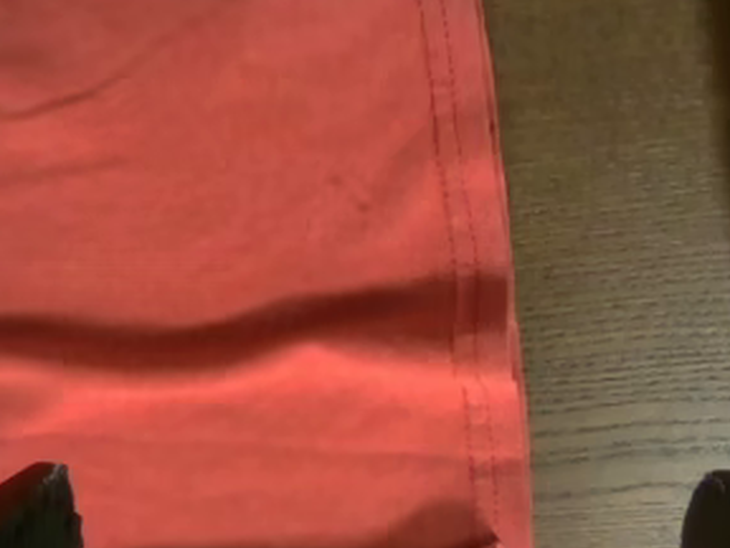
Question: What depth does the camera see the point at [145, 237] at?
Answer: 23.3 cm

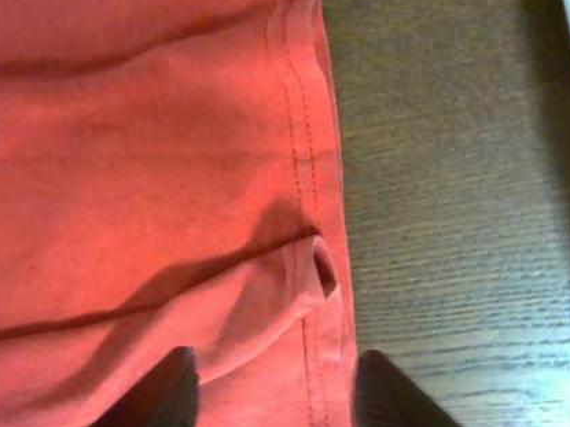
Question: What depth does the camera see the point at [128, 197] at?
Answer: 16.6 cm

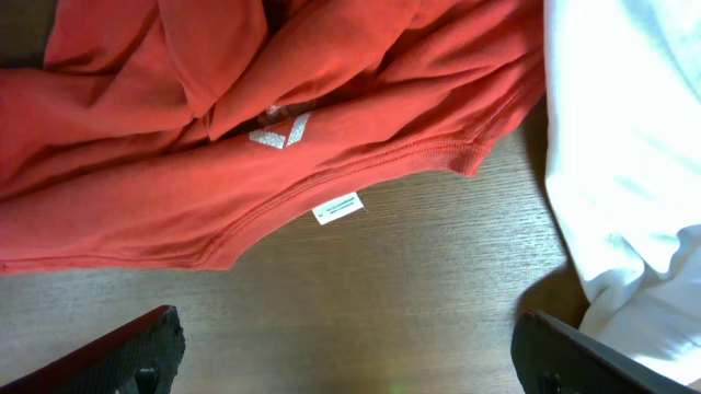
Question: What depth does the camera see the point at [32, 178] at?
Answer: 23.9 cm

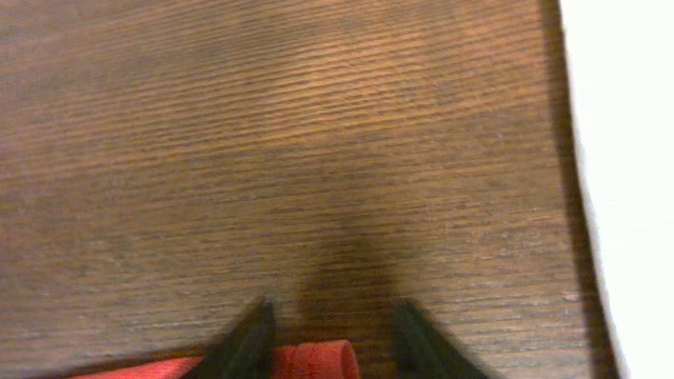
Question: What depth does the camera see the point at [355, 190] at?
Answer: 11.1 cm

